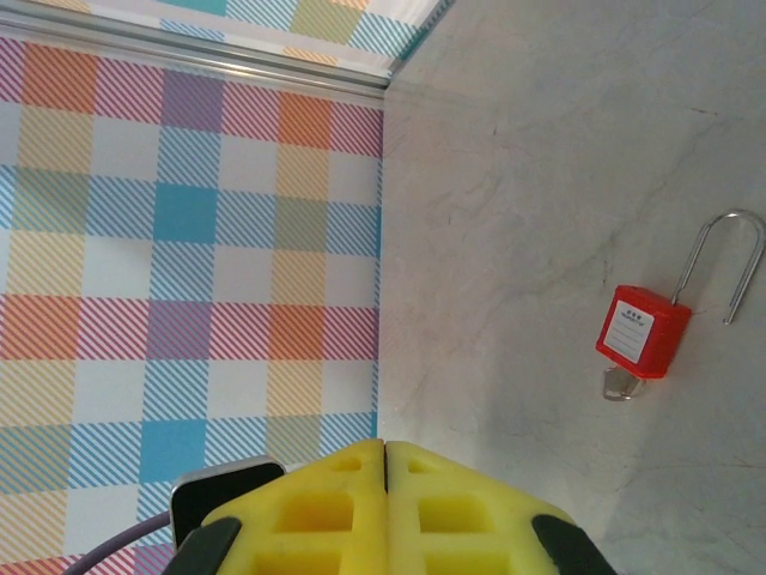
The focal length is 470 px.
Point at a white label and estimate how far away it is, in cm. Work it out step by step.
Position in the image: (628, 330)
Edge pixels: (619, 352), (637, 308)
Span in pixels = sqrt((637 - 619)**2 + (352 - 308)**2) = 48 px
Actual span ~ 2.8 cm
Distance = focal length * actual span / span in pixels = 470 * 2.8 / 48 = 27.4 cm
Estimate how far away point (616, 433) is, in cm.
30.8
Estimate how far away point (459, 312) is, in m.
0.508
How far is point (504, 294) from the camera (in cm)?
43.4
